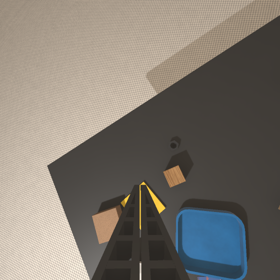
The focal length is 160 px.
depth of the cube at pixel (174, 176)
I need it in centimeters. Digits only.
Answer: 39
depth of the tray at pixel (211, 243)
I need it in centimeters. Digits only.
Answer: 39
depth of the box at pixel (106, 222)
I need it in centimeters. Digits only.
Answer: 42
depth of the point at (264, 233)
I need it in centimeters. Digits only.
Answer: 37
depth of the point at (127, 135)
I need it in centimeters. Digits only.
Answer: 48
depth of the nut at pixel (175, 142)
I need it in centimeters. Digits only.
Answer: 43
